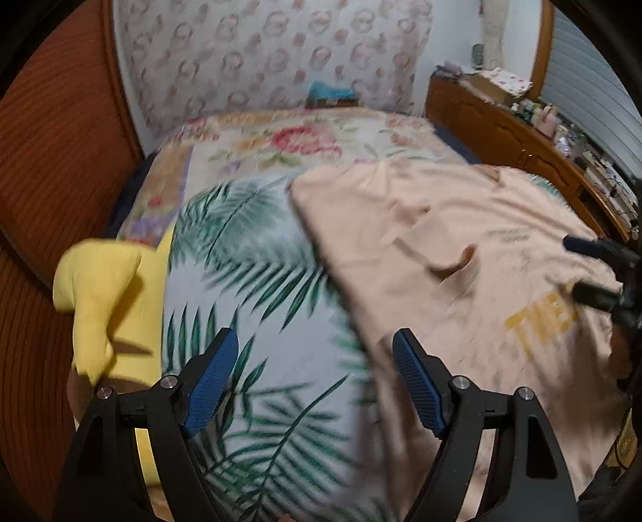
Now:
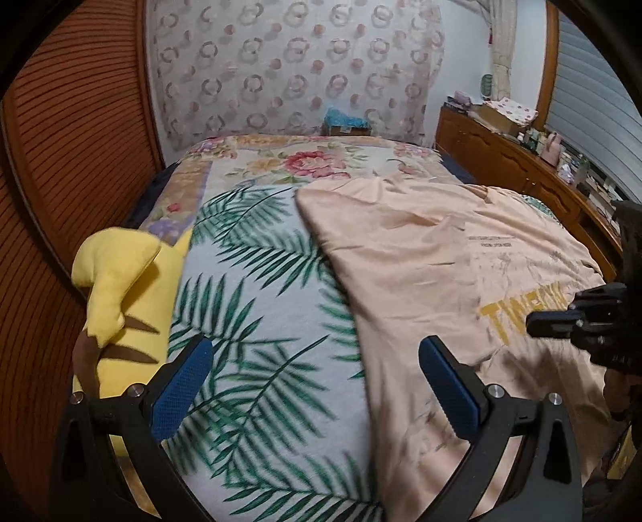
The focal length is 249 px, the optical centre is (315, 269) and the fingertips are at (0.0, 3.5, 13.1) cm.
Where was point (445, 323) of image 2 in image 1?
[472, 344]
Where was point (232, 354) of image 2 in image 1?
[238, 408]
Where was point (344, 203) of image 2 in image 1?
[347, 198]
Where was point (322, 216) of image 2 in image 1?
[323, 217]
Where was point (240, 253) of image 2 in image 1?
[230, 273]
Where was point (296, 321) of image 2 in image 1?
[306, 361]
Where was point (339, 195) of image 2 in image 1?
[341, 188]
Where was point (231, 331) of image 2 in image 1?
[232, 380]
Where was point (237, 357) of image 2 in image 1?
[244, 411]
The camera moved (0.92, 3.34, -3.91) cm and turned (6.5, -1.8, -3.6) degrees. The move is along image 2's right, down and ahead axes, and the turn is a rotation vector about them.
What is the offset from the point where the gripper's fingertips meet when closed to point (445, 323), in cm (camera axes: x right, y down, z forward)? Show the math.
Same point in image 1: (472, 344)
Lens distortion: too large to triangulate
Depth ≈ 16.8 cm
Right of the camera ≈ 9.9 cm
Down from the camera ≈ 4.1 cm
From the fingertips = (right, down, depth) - fingertips = (9.9, 4.1, 16.8) - (0.0, 3.5, 13.1) = (9.9, 0.6, 3.7) cm
Is that point where the fingertips would close? no
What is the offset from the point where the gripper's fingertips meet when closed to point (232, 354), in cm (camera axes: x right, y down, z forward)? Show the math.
Same point in image 1: (238, 408)
Lens distortion: too large to triangulate
Depth ≈ 15.1 cm
Right of the camera ≈ -5.5 cm
Down from the camera ≈ 5.6 cm
From the fingertips = (right, down, depth) - fingertips = (-5.5, 5.6, 15.1) - (0.0, 3.5, 13.1) = (-5.5, 2.1, 2.0) cm
Is that point where the fingertips would close? no
